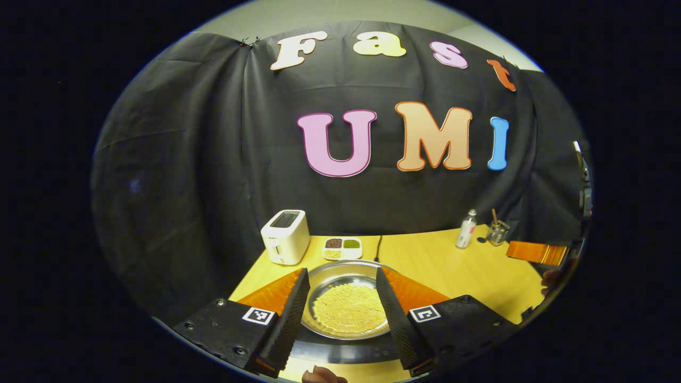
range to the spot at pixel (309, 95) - 21.6 in.
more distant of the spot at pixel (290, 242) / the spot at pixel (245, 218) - The spot at pixel (245, 218).
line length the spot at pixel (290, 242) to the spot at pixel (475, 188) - 32.2 in.
